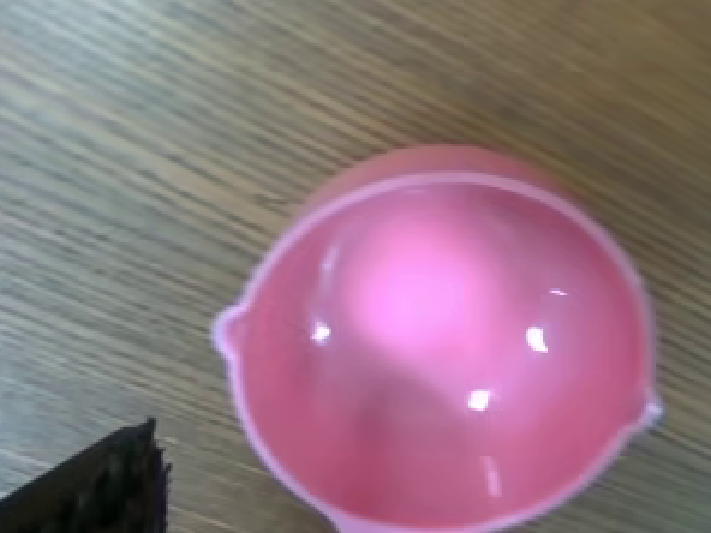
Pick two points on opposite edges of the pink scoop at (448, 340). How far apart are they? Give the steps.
Real size ≈ 7.3 cm
Opposite edges: (281, 481), (592, 220)
Size in the image = sqrt((592 - 281)^2 + (481 - 220)^2) = 406 px
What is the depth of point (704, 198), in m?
0.179
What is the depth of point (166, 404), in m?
0.169
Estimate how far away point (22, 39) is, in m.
0.157
